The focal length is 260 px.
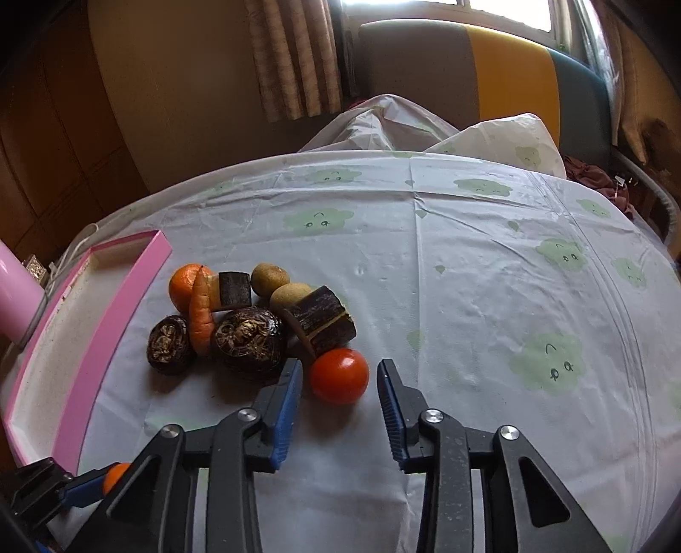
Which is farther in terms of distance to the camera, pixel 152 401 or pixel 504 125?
pixel 504 125

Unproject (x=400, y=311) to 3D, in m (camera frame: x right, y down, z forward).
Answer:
(0.039, 0.009, 0.162)

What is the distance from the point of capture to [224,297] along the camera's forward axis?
15.4 cm

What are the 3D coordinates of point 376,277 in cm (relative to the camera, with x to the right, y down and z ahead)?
(2.7, -1.3, 18.3)

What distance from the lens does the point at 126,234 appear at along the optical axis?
31.4 centimetres

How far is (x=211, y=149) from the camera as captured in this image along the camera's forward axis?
3.561ft

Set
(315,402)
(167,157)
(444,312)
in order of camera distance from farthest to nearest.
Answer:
(167,157) → (444,312) → (315,402)

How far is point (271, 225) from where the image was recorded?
0.804ft

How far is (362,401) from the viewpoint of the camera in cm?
12.8

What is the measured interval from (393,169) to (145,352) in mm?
326

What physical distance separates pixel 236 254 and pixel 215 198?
144mm

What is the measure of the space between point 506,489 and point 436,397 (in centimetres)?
7.9

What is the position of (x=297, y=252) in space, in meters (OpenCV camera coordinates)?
(-0.034, -0.037, 0.213)

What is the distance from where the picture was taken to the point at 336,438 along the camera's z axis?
117mm

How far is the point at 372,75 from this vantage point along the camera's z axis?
618 mm

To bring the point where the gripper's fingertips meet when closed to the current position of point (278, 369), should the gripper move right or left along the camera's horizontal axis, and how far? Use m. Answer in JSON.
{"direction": "left", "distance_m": 0.035}

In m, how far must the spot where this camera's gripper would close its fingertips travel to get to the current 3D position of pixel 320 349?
0.014

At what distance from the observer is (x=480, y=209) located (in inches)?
8.67

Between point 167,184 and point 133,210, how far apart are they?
1.296 metres

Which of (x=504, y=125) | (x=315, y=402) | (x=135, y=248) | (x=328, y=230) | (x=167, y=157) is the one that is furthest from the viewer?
(x=167, y=157)

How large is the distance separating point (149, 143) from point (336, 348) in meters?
1.720

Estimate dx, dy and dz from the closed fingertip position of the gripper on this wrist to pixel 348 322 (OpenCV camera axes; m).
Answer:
(0.004, -0.024, 0.003)

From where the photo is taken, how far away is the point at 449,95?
61.8cm

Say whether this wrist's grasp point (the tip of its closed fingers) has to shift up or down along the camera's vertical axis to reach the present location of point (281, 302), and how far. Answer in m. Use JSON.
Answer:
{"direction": "up", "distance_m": 0.033}

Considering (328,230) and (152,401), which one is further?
(328,230)

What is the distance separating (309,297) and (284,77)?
94.0 cm

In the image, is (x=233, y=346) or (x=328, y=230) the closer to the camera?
(x=233, y=346)
